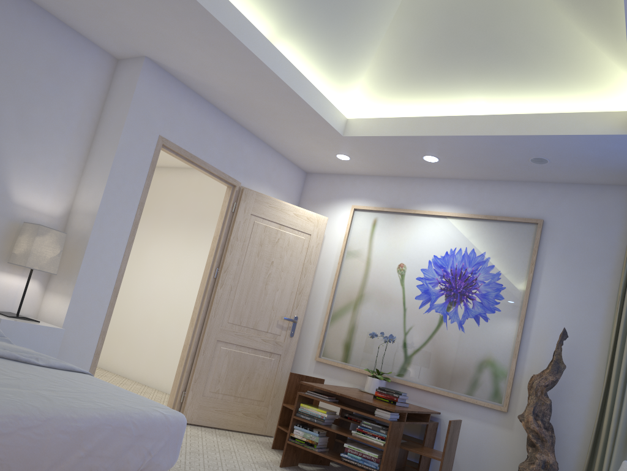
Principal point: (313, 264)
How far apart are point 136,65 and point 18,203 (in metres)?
1.22

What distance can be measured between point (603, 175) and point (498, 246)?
0.88 meters

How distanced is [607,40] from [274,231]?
9.19ft

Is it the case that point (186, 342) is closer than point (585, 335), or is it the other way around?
point (585, 335)

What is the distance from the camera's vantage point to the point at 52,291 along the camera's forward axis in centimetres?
361

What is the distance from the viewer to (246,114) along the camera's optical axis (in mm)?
4327

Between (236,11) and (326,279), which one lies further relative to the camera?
(326,279)

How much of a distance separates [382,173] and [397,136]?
903mm

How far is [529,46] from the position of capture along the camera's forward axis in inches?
132

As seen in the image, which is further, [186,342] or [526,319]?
[186,342]

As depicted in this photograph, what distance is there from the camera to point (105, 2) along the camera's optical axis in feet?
10.4

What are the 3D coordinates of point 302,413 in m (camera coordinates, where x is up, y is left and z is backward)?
(-1.04, 0.08, -3.79)

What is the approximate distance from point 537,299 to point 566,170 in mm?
955

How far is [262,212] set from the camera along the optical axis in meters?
4.71

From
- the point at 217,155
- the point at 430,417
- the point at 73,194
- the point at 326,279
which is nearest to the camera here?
the point at 73,194

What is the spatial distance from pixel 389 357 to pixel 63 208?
8.93 feet

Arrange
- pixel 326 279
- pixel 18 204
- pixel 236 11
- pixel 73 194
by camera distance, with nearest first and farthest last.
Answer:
1. pixel 236 11
2. pixel 18 204
3. pixel 73 194
4. pixel 326 279

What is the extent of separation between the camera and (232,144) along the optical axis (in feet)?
14.8

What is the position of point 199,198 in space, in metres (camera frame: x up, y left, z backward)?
(0.75, 1.30, -6.17)

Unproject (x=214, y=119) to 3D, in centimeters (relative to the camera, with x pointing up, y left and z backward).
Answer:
(115, 79, -432)

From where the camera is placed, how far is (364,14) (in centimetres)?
356

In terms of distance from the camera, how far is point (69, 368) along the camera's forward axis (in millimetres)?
2391

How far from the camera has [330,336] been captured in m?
4.84
